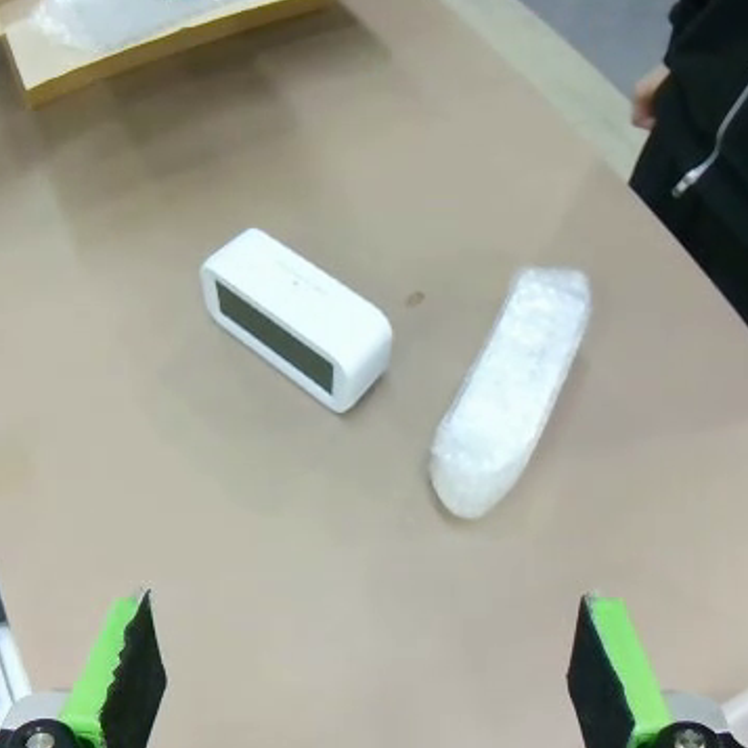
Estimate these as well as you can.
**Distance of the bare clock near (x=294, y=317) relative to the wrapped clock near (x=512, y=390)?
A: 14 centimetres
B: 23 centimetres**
A

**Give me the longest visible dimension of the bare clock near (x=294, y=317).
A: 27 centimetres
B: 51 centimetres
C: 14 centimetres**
C

